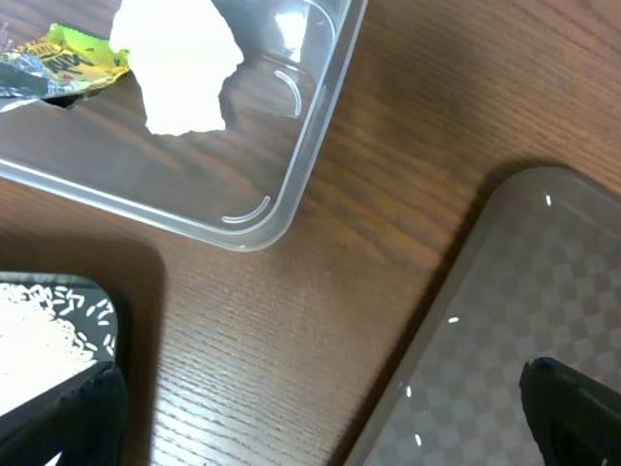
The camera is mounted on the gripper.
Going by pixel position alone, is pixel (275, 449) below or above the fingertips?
Pixel (275, 449) appears below the fingertips in the picture.
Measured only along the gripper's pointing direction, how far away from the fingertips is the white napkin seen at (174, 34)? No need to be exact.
The fingertips would draw even with the white napkin after a forward move of 7 inches.
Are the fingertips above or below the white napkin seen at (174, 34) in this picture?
In the picture, the fingertips are below the white napkin seen at (174, 34).
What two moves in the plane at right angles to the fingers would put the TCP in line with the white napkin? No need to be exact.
For the TCP to aim directly at the white napkin, the required in-plane correction is 3 inches left and 3 inches up.
